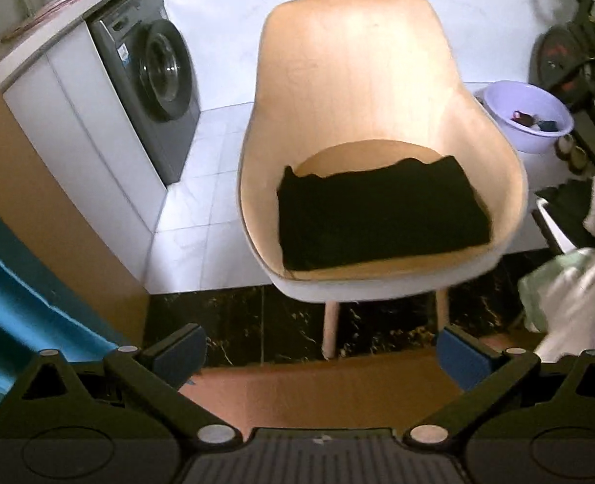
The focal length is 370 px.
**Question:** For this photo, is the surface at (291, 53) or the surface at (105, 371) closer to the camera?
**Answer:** the surface at (105, 371)

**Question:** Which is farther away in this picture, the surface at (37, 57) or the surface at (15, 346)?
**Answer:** the surface at (37, 57)

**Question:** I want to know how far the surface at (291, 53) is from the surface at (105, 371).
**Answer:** 0.667 meters

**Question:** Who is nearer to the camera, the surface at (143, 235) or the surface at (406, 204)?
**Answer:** the surface at (406, 204)

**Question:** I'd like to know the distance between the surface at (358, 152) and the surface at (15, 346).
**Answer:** 0.762 meters

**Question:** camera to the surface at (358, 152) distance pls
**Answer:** 0.750 meters

